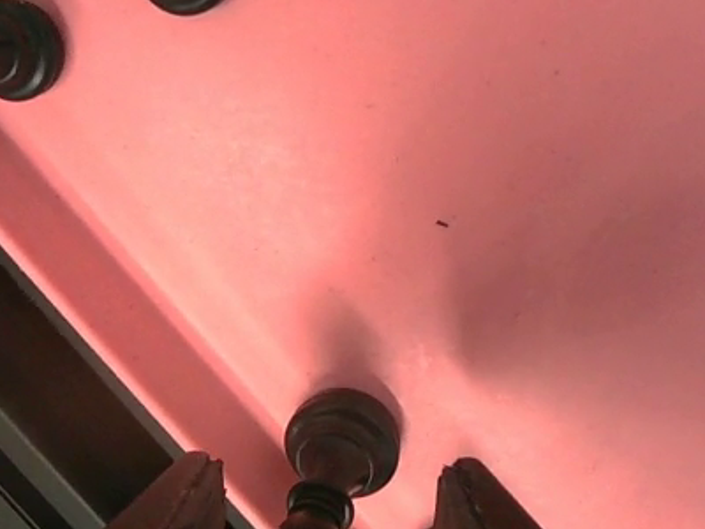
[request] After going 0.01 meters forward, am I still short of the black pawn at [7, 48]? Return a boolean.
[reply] true
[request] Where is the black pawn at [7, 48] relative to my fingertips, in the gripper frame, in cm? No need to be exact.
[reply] It's 5 centimeters left, 5 centimeters up and 3 centimeters forward in the gripper's frame.
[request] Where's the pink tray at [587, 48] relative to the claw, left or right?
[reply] From what I can see, right.
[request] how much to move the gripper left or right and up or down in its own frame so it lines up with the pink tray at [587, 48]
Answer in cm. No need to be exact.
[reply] To center the pink tray at [587, 48] on the tool axis, the gripper moves 3 centimeters right and 6 centimeters up.
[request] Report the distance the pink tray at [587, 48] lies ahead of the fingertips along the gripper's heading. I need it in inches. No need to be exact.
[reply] 1 inch more.
